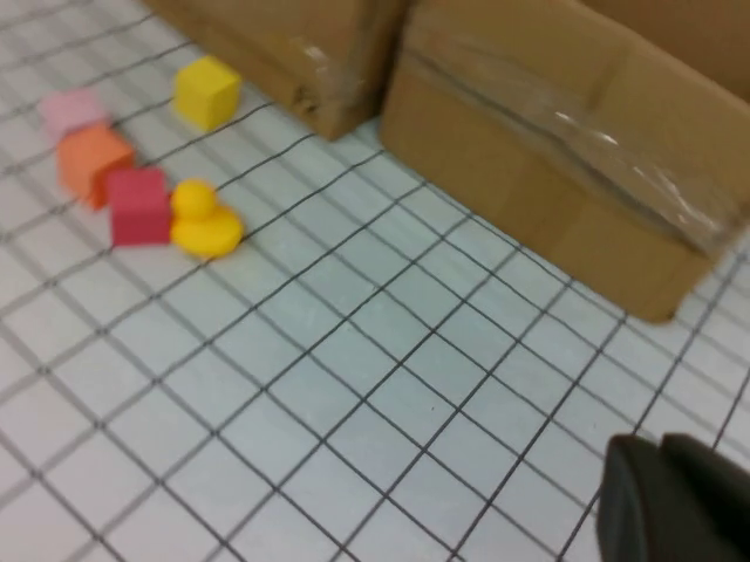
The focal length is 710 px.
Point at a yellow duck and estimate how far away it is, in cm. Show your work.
Position in the image: (206, 228)
Edges: (173, 192), (226, 253)
Size in the image = sqrt((226 - 173)^2 + (253 - 192)^2) = 81 px
Actual size ≈ 5.1 cm
Distance from the camera = focal length * actual size / size in the image = 710 * 5.1 / 81 = 44.7 cm
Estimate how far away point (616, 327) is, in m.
0.52
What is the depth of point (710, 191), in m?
0.43
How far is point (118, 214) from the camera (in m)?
0.45
